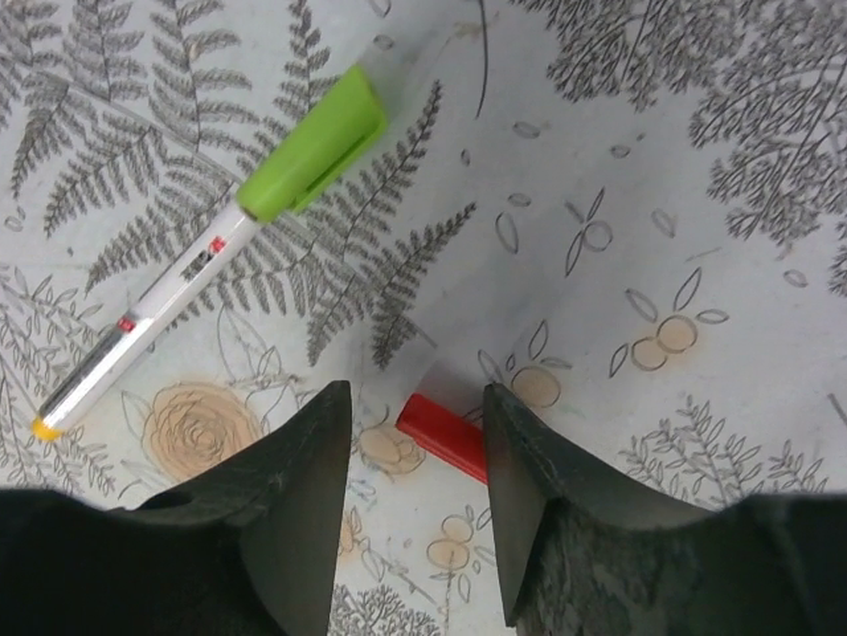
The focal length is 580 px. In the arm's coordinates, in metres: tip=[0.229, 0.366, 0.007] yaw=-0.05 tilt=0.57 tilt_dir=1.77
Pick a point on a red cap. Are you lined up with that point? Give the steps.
Red cap: at (444, 433)
Going straight down, the gripper lands at: (419, 382)
Offset right in the picture ≈ 0.008 m
Offset up in the picture ≈ -0.011 m
Picture right, in the arm's axes = (cos(yaw), sin(yaw)) = (cos(-0.05), sin(-0.05)) = (0.999, -0.050)
Picture up, in the arm's axes = (-sin(yaw), cos(yaw)) = (0.050, 0.999)
Move = offset right * picture right + offset up * picture up = 0.008 * (0.999, -0.050) + (-0.011) * (0.050, 0.999) = (0.007, -0.011) m
Goal = tip + move = (0.229, 0.366) + (0.007, -0.011) = (0.236, 0.355) m
Length of the move = sqrt(0.007^2 + (-0.011)^2) = 0.013 m
Lined up (within 0.02 m)? 0.013 < 0.02, so yes
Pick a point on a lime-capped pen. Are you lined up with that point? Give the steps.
Lime-capped pen: at (342, 126)
Going straight down, the gripper lands at: (419, 382)
Offset right in the picture ≈ -0.015 m
Offset up in the picture ≈ 0.065 m
Picture right, in the arm's axes = (cos(yaw), sin(yaw)) = (cos(-0.05), sin(-0.05)) = (0.999, -0.050)
Picture up, in the arm's axes = (-sin(yaw), cos(yaw)) = (0.050, 0.999)
Move = offset right * picture right + offset up * picture up = -0.015 * (0.999, -0.050) + 0.065 * (0.050, 0.999) = (-0.012, 0.066) m
Goal = tip + move = (0.229, 0.366) + (-0.012, 0.066) = (0.217, 0.432) m
Length of the move = sqrt((-0.012)^2 + 0.066^2) = 0.067 m
Lined up (within 0.02 m)? 0.067 >= 0.02, so no
